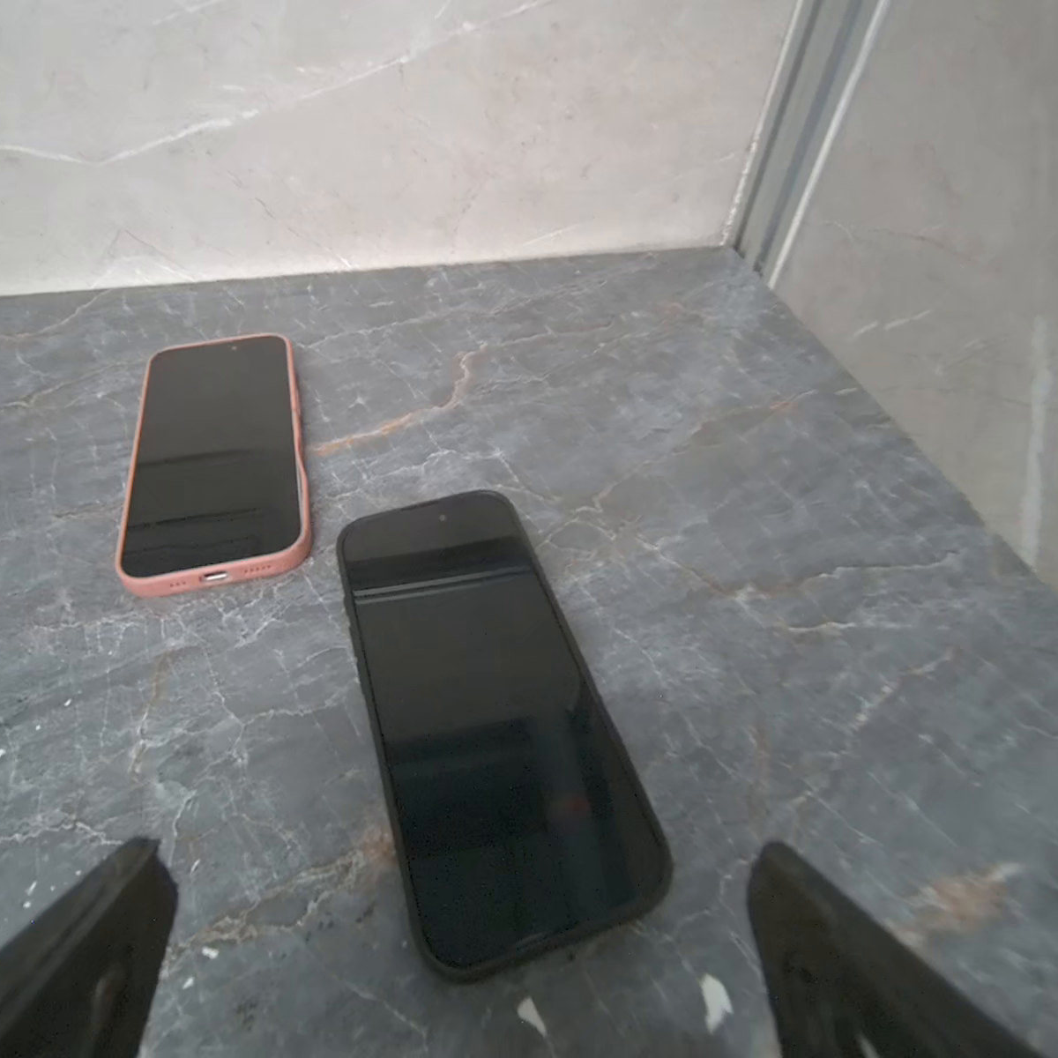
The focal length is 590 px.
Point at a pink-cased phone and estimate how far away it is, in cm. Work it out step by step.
Location: (212, 458)
Endpoints: (130, 473), (304, 456)
Span in pixels = √((304 − 130)² + (473 − 456)²) = 175 px
Actual span ≈ 7.4 cm
Depth = focal length × actual span ÷ span in pixels = 590 × 7.4 ÷ 175 = 24.9 cm
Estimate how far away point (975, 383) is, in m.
0.324
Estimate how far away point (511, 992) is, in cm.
15.0
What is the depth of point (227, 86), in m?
0.337
